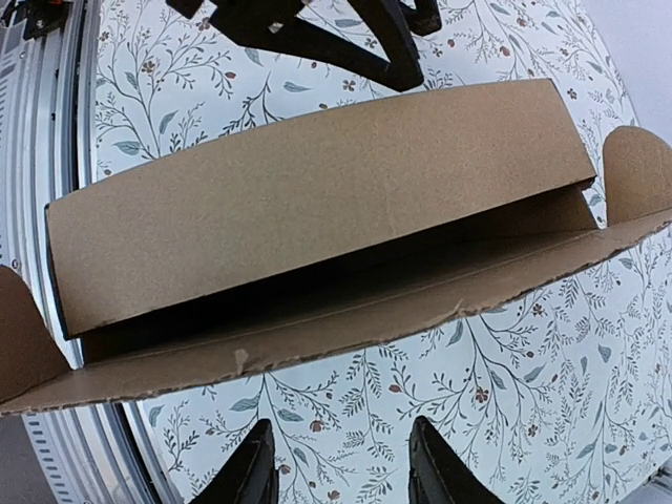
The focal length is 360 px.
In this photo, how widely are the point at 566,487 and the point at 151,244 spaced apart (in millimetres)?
515

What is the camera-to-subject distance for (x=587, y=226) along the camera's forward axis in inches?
6.23

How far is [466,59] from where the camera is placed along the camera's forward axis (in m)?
0.35

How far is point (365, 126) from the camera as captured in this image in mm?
137

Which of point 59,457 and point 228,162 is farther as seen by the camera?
point 59,457

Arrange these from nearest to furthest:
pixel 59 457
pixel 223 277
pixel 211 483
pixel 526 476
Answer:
pixel 211 483
pixel 223 277
pixel 59 457
pixel 526 476

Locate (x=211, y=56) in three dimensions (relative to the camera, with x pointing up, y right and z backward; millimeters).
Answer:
(201, -131, -319)

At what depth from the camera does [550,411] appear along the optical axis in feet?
1.07

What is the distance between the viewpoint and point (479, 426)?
12.48 inches

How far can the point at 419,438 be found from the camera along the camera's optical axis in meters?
0.08

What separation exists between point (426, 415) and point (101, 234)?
0.31 metres

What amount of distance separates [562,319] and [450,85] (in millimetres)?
283

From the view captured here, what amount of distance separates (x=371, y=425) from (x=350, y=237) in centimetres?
24.7

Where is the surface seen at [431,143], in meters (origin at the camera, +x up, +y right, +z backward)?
(0.043, 0.038, -0.138)

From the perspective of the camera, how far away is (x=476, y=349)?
0.32m

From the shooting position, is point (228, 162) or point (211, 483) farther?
point (228, 162)

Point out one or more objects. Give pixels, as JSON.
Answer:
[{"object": "lid panel", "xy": [345, 326]}]

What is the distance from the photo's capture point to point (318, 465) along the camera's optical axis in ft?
0.98
